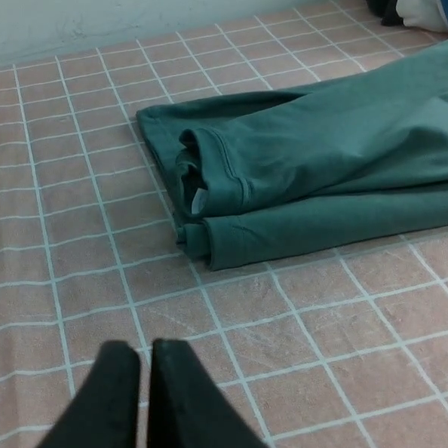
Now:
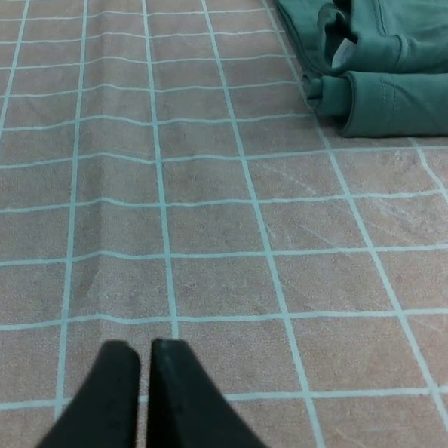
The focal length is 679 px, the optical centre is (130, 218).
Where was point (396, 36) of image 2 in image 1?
[238, 180]
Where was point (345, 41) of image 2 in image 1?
[198, 189]
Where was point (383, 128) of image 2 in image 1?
[241, 261]
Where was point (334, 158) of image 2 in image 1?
[206, 293]
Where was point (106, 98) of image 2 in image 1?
[7, 263]
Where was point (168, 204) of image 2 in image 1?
[73, 364]
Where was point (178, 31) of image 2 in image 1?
[63, 178]
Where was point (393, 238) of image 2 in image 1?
[258, 366]
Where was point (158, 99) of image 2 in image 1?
[53, 254]
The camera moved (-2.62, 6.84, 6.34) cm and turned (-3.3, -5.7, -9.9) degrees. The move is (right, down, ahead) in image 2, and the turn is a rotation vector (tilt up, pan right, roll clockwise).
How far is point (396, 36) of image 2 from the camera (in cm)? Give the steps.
Same point in image 1: (238, 180)
Lens distortion: small
Without the rotation = (238, 180) rotated by (3.3, 5.7, 9.9) degrees = (317, 165)
Disparity in y = 165 - 36 = 129 px
Pixels from centre = 165 - 218 = -53 px
Depth = (focal length · move down - pixels from centre · move ahead) / disparity = (679 · 6.84 - (-53) · 6.34) / 129 = (4644.36 - (-336.02)) / 129 = 4980.38 / 129 = 38.6 cm
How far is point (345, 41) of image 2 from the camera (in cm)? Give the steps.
Same point in image 1: (198, 189)
Lens distortion: small
Without the rotation = (198, 189) rotated by (3.3, 5.7, 9.9) degrees = (275, 167)
Disparity in y = 167 - 41 = 126 px
Pixels from centre = 167 - 218 = -51 px
Depth = (focal length · move down - pixels from centre · move ahead) / disparity = (679 · 6.84 - (-51) · 6.34) / 126 = (4644.36 - (-323.34)) / 126 = 4967.7 / 126 = 39.4 cm
